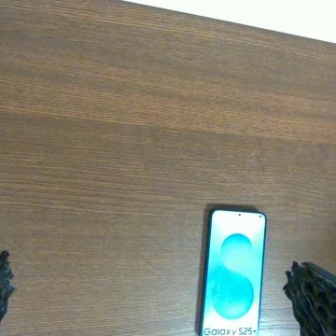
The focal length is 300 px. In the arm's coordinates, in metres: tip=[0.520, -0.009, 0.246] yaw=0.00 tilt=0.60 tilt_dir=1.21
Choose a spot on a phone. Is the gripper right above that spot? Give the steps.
Phone: pixel (234, 275)
Going straight down, the gripper lands at: (100, 219)
Error right in the picture ~ 0.161 m
Error up in the picture ~ -0.067 m
Picture right, in the arm's axes = (cos(yaw), sin(yaw)) = (cos(0.00), sin(0.00)) = (1.000, 0.000)
Picture up, in the arm's axes = (-sin(yaw), cos(yaw)) = (0.000, 1.000)
Move = error right * picture right + error up * picture up = 0.161 * (1.000, 0.000) + (-0.067) * (0.000, 1.000) = (0.161, -0.067) m
New position = tip + move = (0.520, -0.009) + (0.161, -0.067) = (0.681, -0.076) m
Length of the move = sqrt(0.161**2 + (-0.067)**2) = 0.174 m
Lined up (within 0.02 m)? 0.174 >= 0.02, so no
